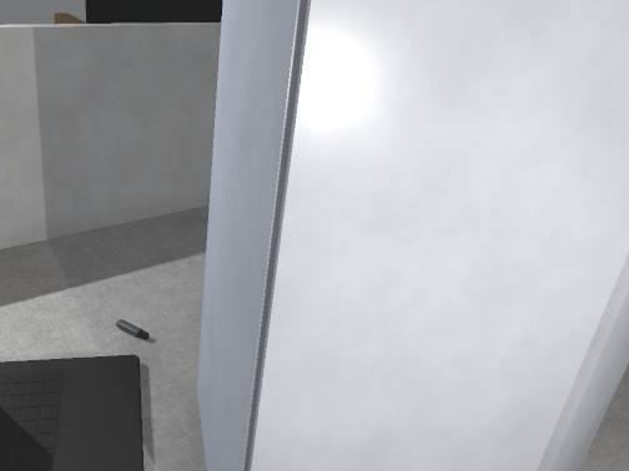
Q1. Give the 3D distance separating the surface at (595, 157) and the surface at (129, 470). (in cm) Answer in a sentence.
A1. The straight-line distance between the surface at (595, 157) and the surface at (129, 470) is 48.0 centimeters.

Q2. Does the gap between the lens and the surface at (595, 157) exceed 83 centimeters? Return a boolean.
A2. false

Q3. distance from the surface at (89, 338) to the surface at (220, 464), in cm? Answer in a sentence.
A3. The real-world distance between the surface at (89, 338) and the surface at (220, 464) is approximately 31.5 centimeters.

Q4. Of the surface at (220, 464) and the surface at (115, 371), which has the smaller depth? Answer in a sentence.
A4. In the depth comparison of the surface at (220, 464) and the surface at (115, 371), the closer one is the surface at (220, 464).

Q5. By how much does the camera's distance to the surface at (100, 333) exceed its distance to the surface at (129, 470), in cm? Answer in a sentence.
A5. From the camera, the surface at (100, 333) is more distant than the surface at (129, 470) by 18.5 centimeters.

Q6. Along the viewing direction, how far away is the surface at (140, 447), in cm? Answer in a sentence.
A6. In this image, the depth of the surface at (140, 447) is roughly 59.3 centimeters.

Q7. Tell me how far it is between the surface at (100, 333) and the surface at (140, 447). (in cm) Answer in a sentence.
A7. The distance of the surface at (100, 333) from the surface at (140, 447) is about 20.7 centimeters.

